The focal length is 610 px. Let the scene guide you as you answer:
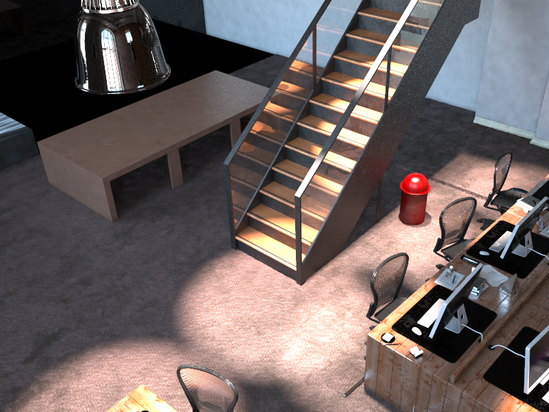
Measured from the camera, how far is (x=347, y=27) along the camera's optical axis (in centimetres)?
825

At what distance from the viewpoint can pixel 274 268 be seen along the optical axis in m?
7.70

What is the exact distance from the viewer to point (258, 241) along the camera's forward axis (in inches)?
309

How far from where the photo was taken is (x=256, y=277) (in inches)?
298

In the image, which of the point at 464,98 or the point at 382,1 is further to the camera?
the point at 464,98

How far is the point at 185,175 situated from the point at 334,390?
4773mm

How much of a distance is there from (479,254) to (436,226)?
5.75 feet

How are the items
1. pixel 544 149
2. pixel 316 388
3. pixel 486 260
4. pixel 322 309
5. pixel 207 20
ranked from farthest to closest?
pixel 207 20 > pixel 544 149 > pixel 322 309 > pixel 486 260 > pixel 316 388

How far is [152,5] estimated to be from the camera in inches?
553

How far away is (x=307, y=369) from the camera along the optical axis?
631 cm

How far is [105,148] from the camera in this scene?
902cm

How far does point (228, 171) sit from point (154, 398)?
3064 millimetres

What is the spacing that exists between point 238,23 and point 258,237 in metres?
8.14

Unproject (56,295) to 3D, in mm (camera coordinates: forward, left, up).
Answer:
(7456, 2629, -1086)

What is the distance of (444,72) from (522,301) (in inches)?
257

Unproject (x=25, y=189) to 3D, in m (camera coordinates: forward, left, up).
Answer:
(9.56, 3.82, 0.25)

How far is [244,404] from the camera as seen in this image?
598 centimetres

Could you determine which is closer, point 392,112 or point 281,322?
point 281,322

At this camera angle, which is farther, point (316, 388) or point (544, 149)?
point (544, 149)

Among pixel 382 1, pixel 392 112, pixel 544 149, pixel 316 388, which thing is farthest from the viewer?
pixel 544 149

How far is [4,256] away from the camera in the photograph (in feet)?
26.7

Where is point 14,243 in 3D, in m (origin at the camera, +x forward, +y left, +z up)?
(8.38, 3.52, -0.51)

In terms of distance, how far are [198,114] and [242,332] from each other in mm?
4269
